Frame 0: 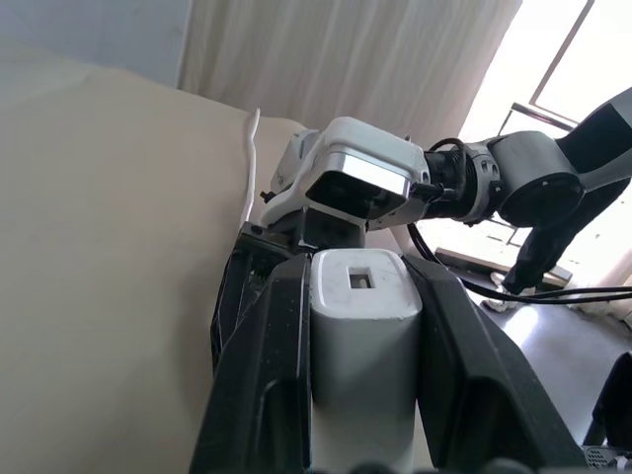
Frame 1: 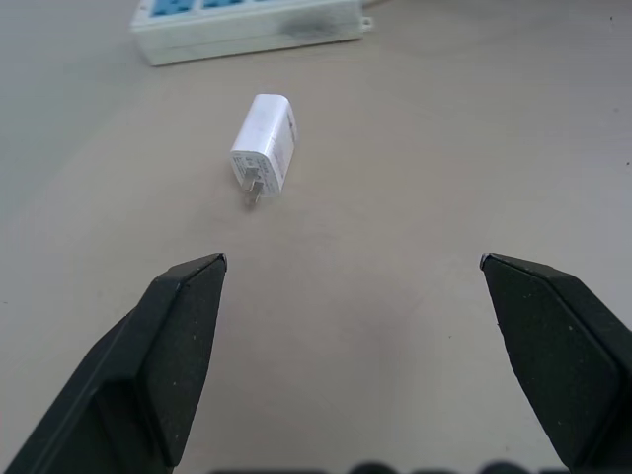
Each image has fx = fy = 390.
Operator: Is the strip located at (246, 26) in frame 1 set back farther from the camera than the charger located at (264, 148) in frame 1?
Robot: Yep.
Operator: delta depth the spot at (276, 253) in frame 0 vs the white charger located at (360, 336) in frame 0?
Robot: I'd say 13.1 centimetres.
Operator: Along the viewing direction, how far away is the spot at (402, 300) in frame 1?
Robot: The spot at (402, 300) in frame 1 sits about 15.3 centimetres away.
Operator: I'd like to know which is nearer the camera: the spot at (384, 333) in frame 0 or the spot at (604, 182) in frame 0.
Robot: Pretty sure it's the spot at (384, 333) in frame 0.
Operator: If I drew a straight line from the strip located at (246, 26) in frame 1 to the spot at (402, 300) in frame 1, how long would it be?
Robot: They're about 22.1 centimetres apart.
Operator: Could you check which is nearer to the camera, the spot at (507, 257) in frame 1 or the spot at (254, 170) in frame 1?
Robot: Pretty sure it's the spot at (507, 257) in frame 1.
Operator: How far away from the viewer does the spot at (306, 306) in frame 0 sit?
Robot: Estimated at 7.3 centimetres.
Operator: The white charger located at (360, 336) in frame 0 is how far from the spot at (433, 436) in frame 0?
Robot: roughly 2.1 centimetres
